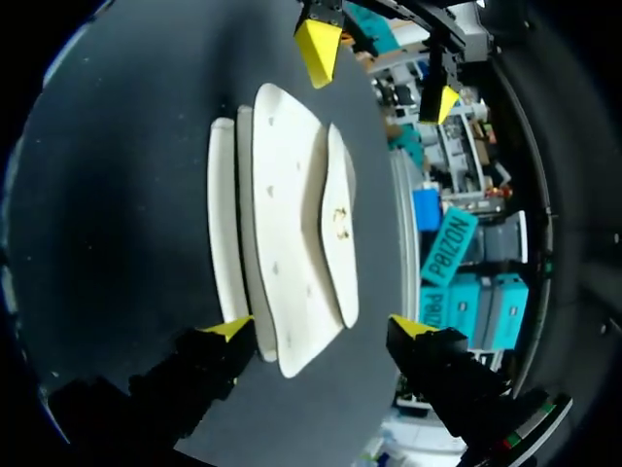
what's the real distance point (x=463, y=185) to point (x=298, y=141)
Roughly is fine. Approximately 266 centimetres.
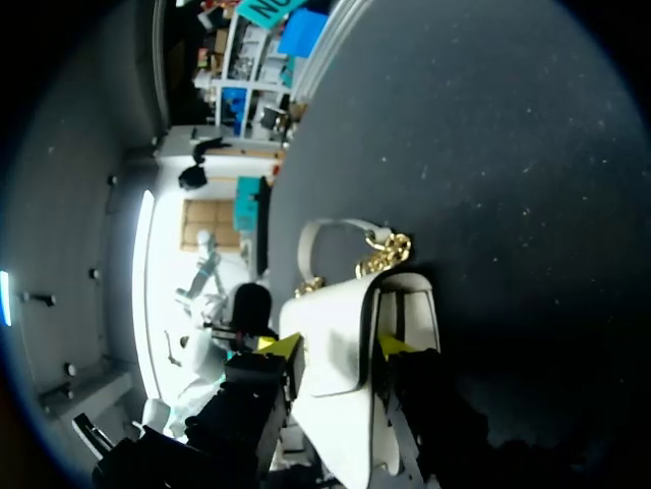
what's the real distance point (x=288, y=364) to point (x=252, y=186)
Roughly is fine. Approximately 148 centimetres.
